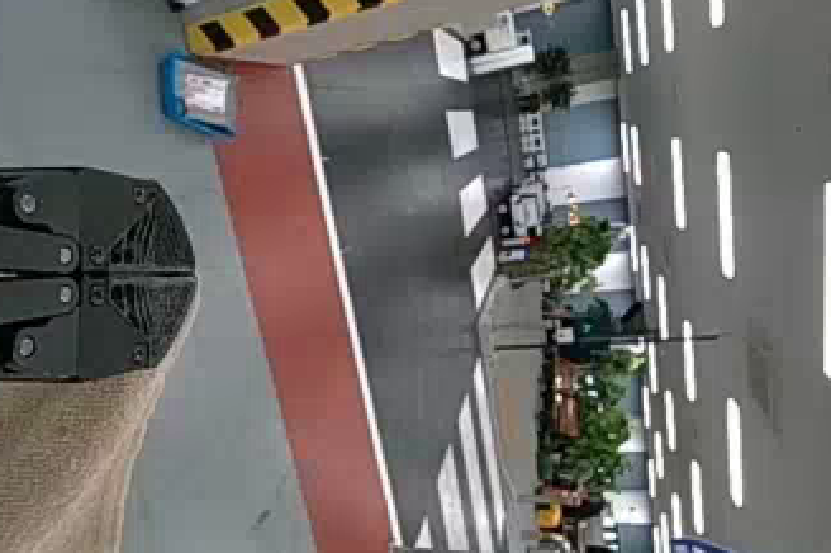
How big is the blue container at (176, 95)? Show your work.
Physical size ≈ 22.8 cm
Edge pixels: (163, 93), (231, 93)
Size in the image = 231 - 163 = 68 px
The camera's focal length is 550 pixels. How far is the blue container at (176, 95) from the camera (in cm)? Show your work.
Depth = focal length × physical size / size in the image = 550 × 22.8 / 68 = 184.4 cm
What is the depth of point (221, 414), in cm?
195.4
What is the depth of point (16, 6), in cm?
135.6
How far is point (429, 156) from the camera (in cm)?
528.1
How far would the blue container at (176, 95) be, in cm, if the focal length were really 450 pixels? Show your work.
Depth = focal length × physical size / size in the image = 450 × 22.8 / 68 = 150.9 cm
